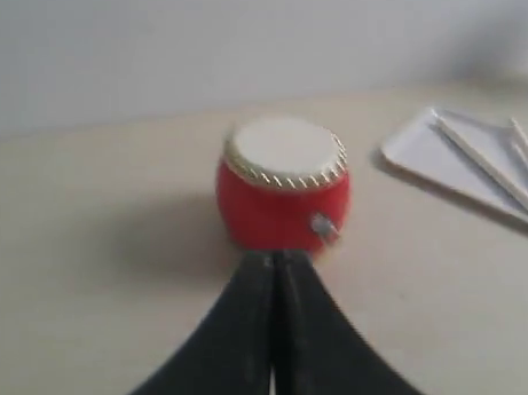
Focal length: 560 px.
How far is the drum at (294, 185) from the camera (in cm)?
53.9
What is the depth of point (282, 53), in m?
0.748
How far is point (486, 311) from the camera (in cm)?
52.0
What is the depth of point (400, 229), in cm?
61.0
